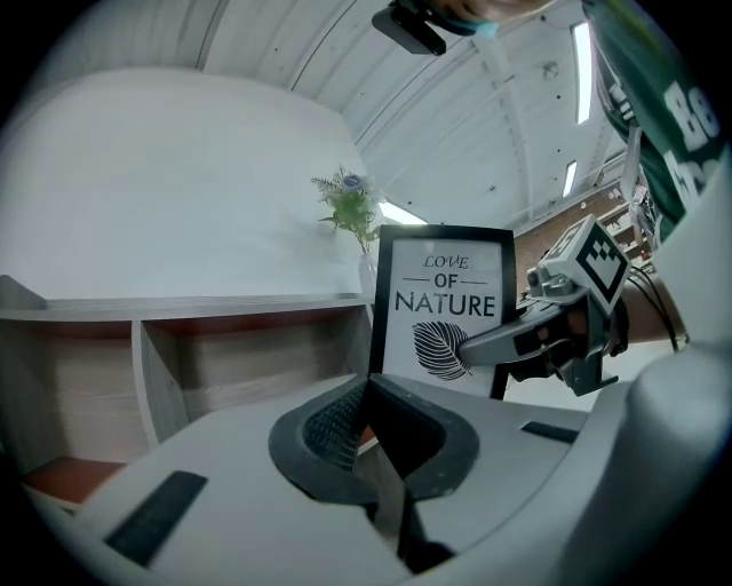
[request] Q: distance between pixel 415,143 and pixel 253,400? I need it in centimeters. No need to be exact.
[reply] 267 cm
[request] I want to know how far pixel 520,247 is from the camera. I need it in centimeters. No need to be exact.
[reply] 413 cm
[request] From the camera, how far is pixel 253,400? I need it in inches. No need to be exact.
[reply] 11 in
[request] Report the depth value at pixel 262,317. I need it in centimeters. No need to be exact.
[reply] 26 cm
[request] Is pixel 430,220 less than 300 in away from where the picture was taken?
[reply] yes
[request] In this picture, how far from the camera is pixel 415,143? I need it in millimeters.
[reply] 1740 mm
